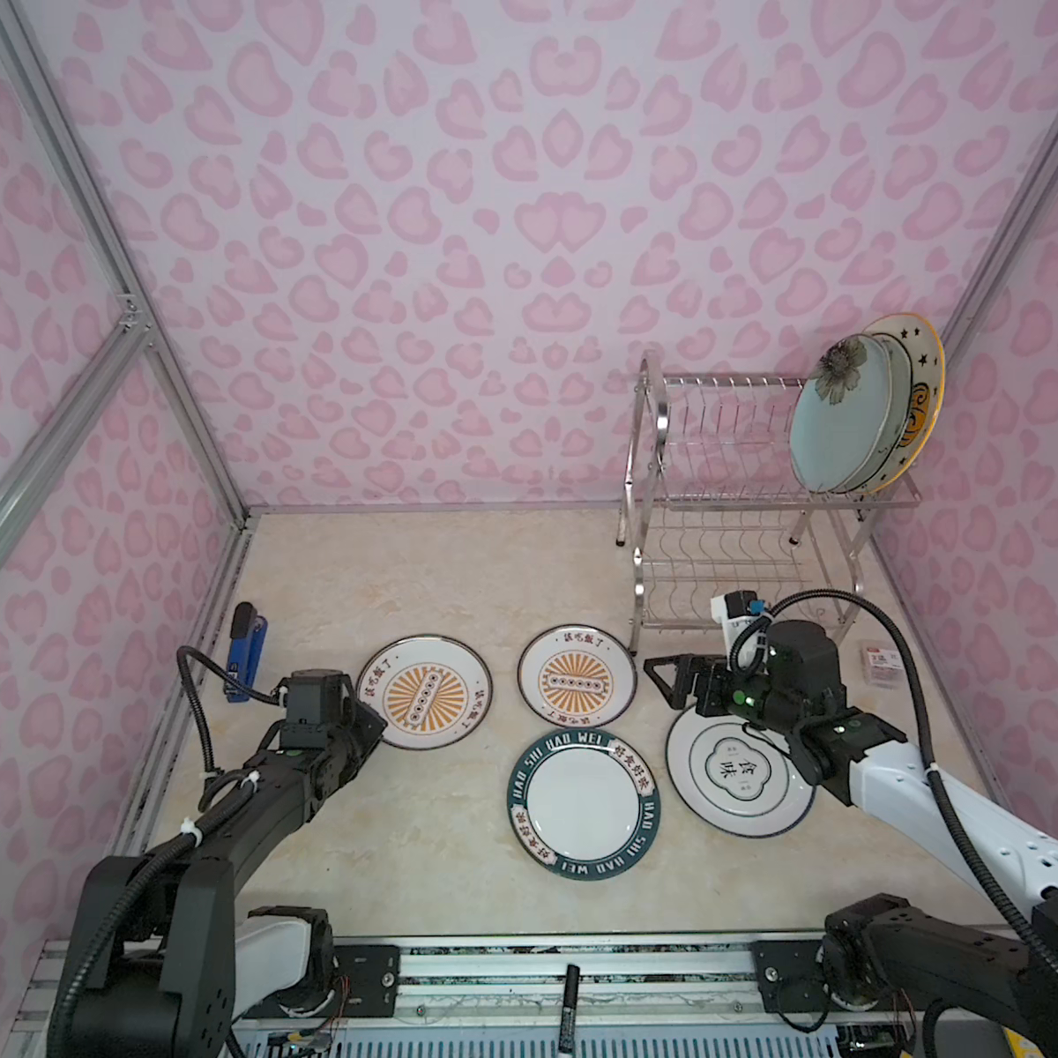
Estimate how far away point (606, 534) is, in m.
1.191
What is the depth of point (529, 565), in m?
1.145
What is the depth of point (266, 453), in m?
1.174
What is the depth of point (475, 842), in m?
0.857
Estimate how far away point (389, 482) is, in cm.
122.4
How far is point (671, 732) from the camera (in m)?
0.922
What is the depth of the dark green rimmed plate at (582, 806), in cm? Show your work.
Opposite edges: (506, 806), (659, 806)
Physical size ≈ 20.1 cm
Apparent size = 659 − 506 = 153 px
Focal length ≈ 660 px
Depth = focal length × physical size ÷ apparent size = 660 × 20.1 ÷ 153 = 86.7 cm
